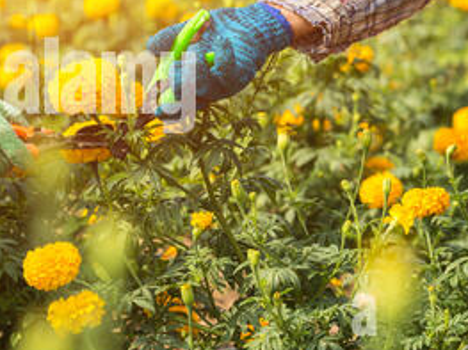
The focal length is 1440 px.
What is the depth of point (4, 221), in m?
1.423
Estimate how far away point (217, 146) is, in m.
1.323
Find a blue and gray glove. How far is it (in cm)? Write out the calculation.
Pixel: (226, 50)
Edge pixels: (169, 77), (287, 22)
Size in the image = sqrt((287 - 169)^2 + (77 - 22)^2) = 130 px
True size: about 11.8 cm
Distance from the camera = focal length * true size / size in the image = 1440 * 11.8 / 130 = 130.7 cm
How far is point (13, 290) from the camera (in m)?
1.435
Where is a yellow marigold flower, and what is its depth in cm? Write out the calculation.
Pixel: (93, 89)
Edge pixels: (48, 84), (141, 95)
Size in the image = sqrt((141 - 48)^2 + (95 - 84)^2) = 94 px
True size: about 8.4 cm
Distance from the camera = focal length * true size / size in the image = 1440 * 8.4 / 94 = 128.7 cm
